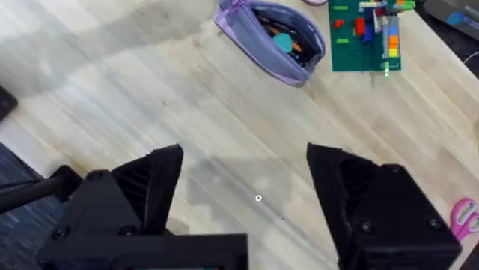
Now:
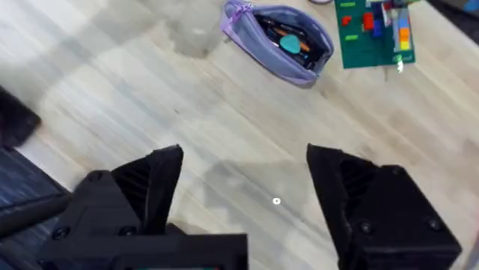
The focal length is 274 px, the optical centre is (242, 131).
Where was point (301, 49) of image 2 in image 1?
[293, 48]
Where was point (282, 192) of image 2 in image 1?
[264, 189]
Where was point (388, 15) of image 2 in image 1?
[379, 21]
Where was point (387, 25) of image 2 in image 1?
[377, 31]
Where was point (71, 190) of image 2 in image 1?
[47, 177]
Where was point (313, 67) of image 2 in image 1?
[304, 67]
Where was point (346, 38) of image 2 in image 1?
[337, 41]
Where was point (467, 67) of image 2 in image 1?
[448, 79]
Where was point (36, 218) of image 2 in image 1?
[9, 206]
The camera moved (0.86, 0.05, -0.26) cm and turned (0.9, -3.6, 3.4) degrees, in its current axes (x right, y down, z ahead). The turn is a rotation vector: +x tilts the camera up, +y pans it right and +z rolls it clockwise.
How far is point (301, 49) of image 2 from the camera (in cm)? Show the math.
Same point in image 1: (293, 48)
Lens distortion: small
Corrected for the turn = (293, 48) rotated by (-0.9, 3.6, -3.4) degrees = (306, 48)
Parallax in x = 306 - 301 = 5 px, too small to triangulate
Depth by eye ~ 53.0 cm
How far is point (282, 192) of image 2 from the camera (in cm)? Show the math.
Same point in image 1: (264, 189)
Lens distortion: small
Corrected for the turn = (264, 189) rotated by (-0.9, 3.6, -3.4) degrees = (285, 192)
Parallax in x = 285 - 282 = 3 px, too small to triangulate
Depth by eye ~ 54.2 cm
